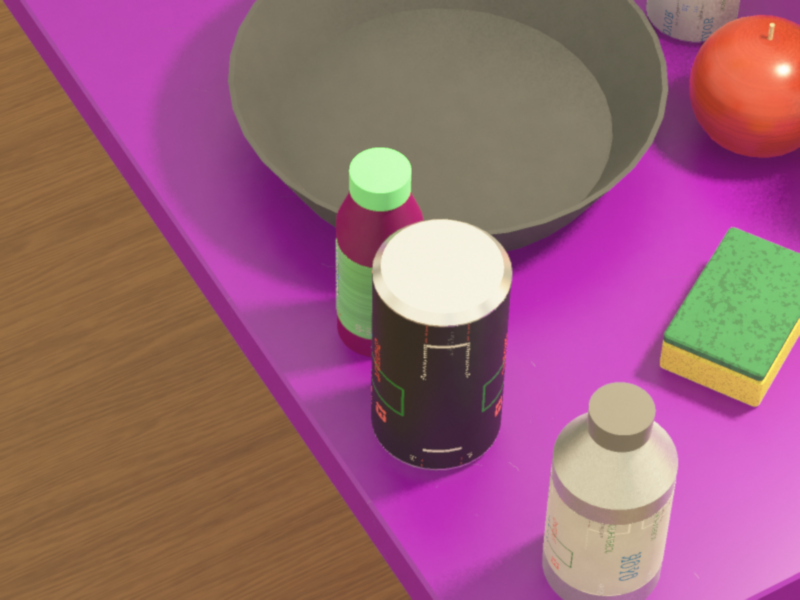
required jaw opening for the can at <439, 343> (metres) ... 0.06
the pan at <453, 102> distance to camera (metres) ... 1.44
